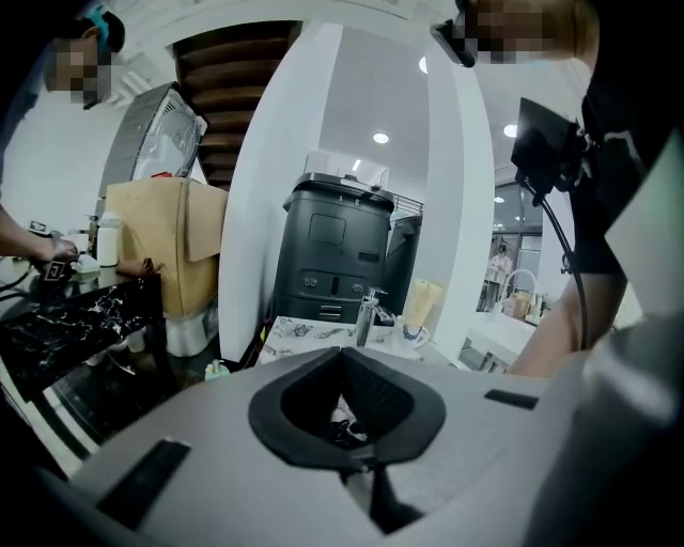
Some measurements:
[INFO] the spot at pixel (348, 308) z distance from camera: 30.8 inches
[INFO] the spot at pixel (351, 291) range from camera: 30.4 inches
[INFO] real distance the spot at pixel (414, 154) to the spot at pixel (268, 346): 265.0 inches
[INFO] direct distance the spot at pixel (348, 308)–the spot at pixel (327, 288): 5.8 inches
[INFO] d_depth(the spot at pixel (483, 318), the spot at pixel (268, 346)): 17.1 inches
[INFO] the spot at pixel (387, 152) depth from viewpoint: 193.1 inches
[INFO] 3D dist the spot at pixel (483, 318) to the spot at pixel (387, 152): 246.2 inches
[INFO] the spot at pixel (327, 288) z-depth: 29.3 inches
